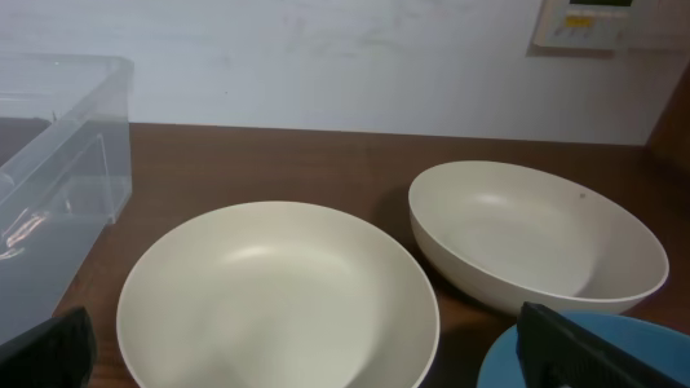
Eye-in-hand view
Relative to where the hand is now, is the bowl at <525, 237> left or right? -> Right.
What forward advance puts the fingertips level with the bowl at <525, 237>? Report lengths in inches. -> About 11.1 in.
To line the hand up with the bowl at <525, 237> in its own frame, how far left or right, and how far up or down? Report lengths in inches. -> Right: 8.9 in, down: 6.2 in.
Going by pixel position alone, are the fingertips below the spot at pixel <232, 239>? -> Yes.
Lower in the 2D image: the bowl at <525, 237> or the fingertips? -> The fingertips.
